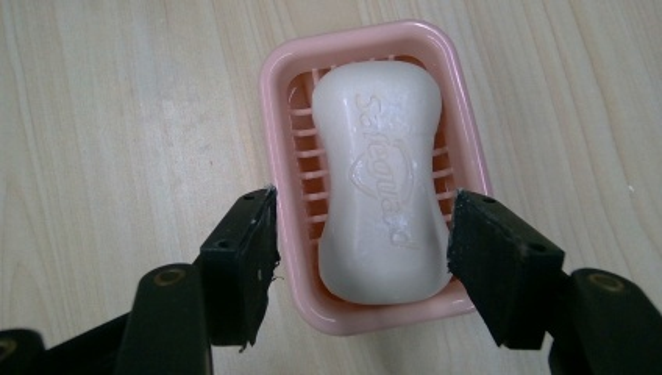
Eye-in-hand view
- white soap bar position in the image: (383, 183)
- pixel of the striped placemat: not in the image
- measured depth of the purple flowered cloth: no purple flowered cloth visible
